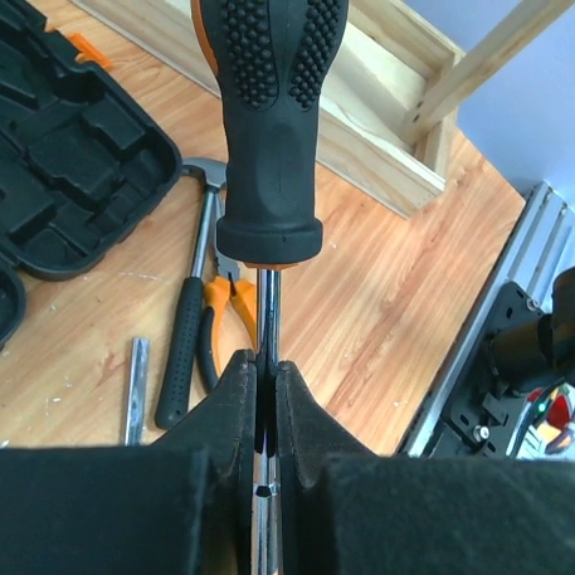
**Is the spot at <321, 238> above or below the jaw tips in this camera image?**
The spot at <321, 238> appears above the jaw tips in the camera image.

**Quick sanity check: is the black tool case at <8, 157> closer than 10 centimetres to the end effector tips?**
Nope.

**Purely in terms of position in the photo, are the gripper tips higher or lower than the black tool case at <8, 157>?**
In the photo, the gripper tips appear lower than the black tool case at <8, 157>.

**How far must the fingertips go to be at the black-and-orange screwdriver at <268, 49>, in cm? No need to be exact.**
The distance separating the black-and-orange screwdriver at <268, 49> from the fingertips is 9 centimetres.

